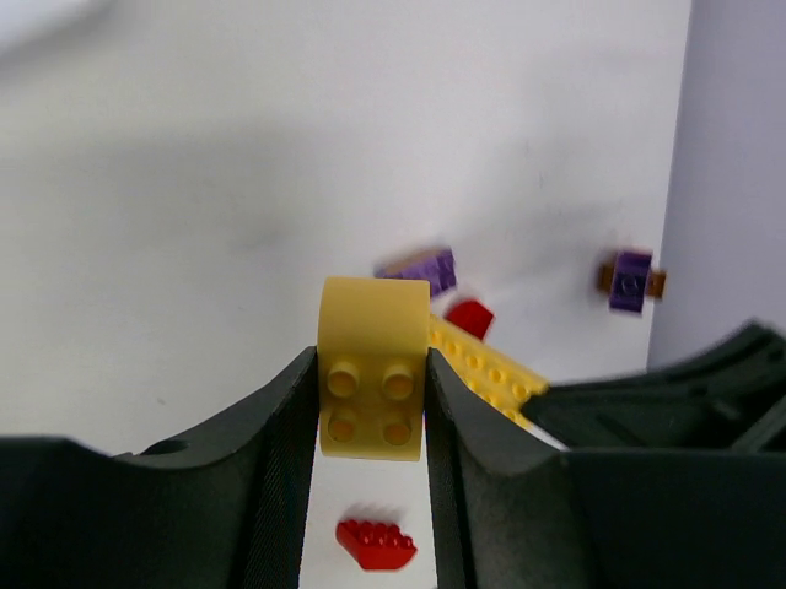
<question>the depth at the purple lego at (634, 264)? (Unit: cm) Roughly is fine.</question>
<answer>The estimated depth of the purple lego at (634, 264) from the camera is 46cm.</answer>
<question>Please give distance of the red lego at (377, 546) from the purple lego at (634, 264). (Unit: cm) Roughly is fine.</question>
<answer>The distance separating the red lego at (377, 546) and the purple lego at (634, 264) is roughly 35cm.</answer>
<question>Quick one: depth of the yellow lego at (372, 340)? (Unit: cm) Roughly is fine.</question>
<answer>The z-distance from the camera to the yellow lego at (372, 340) is 13cm.</answer>
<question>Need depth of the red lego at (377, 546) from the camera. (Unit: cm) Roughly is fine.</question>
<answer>Along the camera's viewing axis, the red lego at (377, 546) is 35cm out.</answer>
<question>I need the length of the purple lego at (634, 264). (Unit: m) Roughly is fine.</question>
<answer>The actual length of the purple lego at (634, 264) is close to 0.06m.</answer>
